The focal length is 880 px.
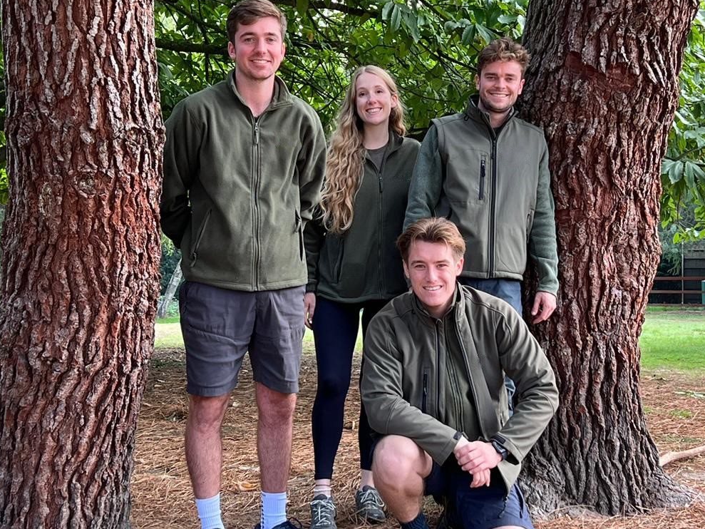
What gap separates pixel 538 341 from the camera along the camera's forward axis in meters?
3.72

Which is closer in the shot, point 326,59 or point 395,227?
point 395,227

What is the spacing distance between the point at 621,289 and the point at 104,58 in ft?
7.44

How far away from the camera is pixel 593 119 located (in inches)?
143

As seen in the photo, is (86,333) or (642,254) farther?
(642,254)

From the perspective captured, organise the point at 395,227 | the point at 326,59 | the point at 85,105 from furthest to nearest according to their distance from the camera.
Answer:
the point at 326,59, the point at 395,227, the point at 85,105

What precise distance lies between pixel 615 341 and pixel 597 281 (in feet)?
0.91

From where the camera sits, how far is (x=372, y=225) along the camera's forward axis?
11.9 ft

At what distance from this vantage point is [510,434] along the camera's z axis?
9.63 feet

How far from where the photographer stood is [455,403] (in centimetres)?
303

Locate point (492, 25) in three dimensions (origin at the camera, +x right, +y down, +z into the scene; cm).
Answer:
(84, -143, 519)

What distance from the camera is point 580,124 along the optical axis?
3647mm

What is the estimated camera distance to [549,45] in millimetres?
3748

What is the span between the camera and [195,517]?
381cm

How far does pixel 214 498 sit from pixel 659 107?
2404 mm

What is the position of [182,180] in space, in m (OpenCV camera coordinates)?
(-0.59, -0.29, 3.13)

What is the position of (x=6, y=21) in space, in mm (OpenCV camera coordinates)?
(-1099, -775, 2893)

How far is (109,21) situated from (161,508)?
2151 mm

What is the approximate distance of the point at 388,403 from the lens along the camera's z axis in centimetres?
297

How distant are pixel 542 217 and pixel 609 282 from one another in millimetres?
447

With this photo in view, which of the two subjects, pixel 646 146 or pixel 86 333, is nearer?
pixel 86 333

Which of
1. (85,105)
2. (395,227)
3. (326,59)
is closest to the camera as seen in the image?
(85,105)

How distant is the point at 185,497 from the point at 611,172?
2425mm
